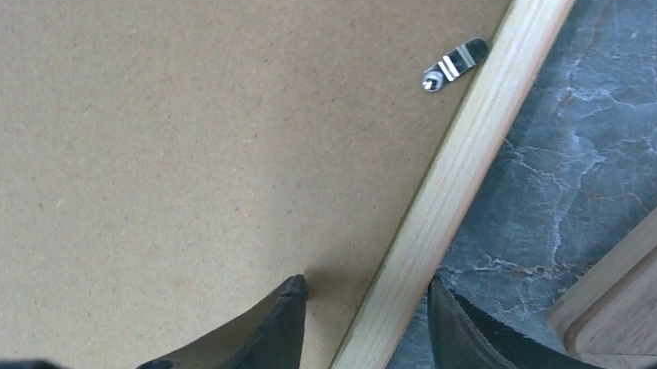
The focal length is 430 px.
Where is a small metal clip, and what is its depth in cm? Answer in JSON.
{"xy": [467, 55], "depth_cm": 13.1}
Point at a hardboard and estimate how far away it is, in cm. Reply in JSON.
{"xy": [196, 133], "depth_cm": 15.2}
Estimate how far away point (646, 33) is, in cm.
13.7
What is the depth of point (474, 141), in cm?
12.5
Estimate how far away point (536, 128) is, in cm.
14.6
